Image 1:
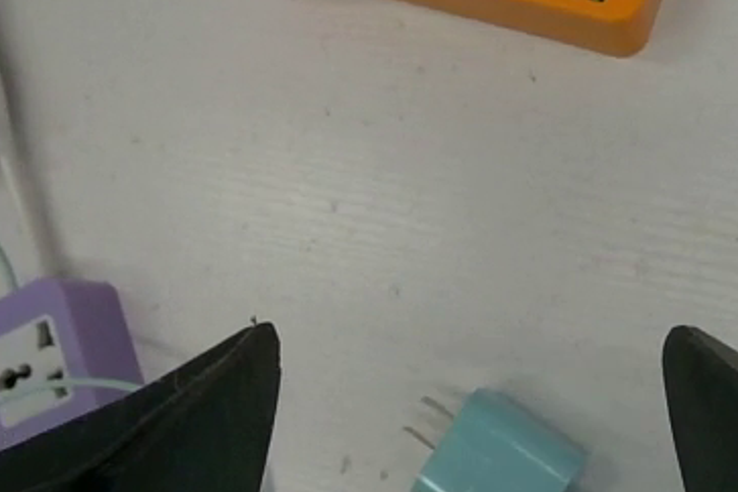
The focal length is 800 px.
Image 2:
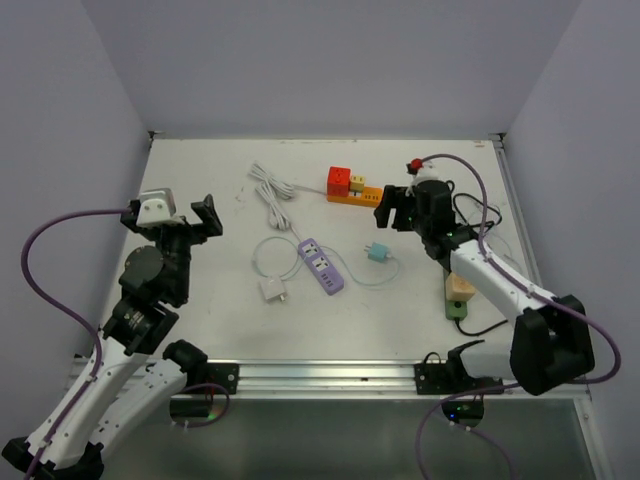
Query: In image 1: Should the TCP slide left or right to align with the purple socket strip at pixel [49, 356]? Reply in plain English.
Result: The answer is left.
